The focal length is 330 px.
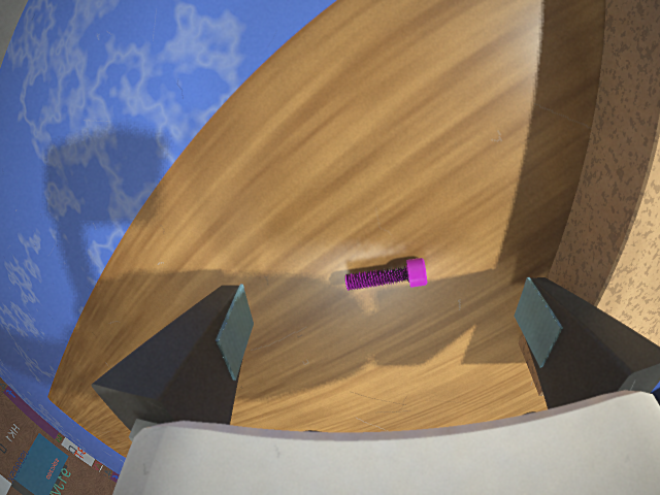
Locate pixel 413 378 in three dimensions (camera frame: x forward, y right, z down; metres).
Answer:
(0.140, 0.038, 0.061)

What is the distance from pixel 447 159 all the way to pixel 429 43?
0.034 metres

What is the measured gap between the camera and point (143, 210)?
11.2 cm

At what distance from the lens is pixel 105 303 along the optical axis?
0.471 ft

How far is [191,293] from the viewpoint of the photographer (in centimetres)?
12.9

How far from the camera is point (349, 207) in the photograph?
0.334ft

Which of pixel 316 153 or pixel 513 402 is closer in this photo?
pixel 316 153

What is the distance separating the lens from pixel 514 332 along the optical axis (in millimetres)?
120

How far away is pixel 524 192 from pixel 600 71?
1.95 inches

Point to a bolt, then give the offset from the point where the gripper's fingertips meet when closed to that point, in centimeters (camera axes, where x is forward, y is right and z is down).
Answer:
(388, 276), offset (0.4, 0.0, -0.8)

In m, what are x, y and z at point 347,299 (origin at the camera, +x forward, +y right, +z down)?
(0.120, 0.006, 0.019)

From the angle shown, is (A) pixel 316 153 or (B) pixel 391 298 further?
(B) pixel 391 298

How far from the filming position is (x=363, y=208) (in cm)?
10.1

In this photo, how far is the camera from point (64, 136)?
0.100 meters

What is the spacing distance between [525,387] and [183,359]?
6.32 inches

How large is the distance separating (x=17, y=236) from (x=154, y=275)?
11.7cm

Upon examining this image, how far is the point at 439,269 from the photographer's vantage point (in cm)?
10.9

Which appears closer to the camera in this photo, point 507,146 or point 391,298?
point 507,146
